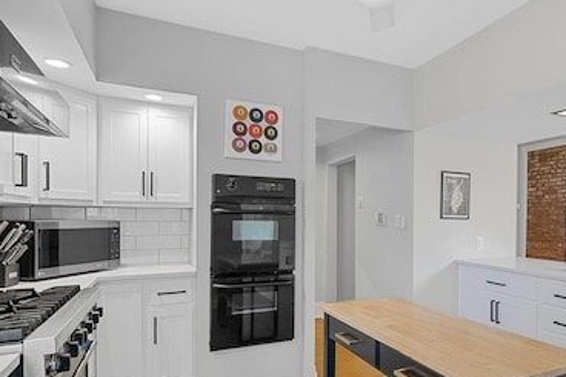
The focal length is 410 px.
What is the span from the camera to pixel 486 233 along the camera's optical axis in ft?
12.7

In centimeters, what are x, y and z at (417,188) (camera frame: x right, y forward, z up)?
(125, 366, 0)

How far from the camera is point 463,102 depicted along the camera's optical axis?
3.05 meters

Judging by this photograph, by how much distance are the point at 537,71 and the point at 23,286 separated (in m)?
3.30

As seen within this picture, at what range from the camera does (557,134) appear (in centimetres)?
355

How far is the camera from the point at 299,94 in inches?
136

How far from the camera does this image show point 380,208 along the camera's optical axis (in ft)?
13.7

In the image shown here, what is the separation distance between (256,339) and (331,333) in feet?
4.15

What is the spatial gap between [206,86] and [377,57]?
144 centimetres

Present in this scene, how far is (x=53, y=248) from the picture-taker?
279cm

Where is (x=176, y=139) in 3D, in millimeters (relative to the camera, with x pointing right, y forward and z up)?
(-783, 3357, 360)

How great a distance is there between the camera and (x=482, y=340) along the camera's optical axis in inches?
56.8

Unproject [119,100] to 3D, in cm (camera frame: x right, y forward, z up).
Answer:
(-115, 328, 62)

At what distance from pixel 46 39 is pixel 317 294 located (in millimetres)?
4486

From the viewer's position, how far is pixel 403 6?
2.69m

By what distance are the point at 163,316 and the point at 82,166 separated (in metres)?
1.17

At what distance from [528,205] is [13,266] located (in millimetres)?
6612

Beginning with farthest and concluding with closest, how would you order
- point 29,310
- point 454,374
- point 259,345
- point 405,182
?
point 405,182
point 259,345
point 29,310
point 454,374

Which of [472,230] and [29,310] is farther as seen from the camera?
[472,230]

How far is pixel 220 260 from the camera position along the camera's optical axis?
3.08 metres

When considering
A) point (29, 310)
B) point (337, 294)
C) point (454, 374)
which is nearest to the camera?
point (454, 374)

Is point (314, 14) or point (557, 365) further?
point (314, 14)

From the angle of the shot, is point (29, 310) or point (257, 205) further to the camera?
point (257, 205)
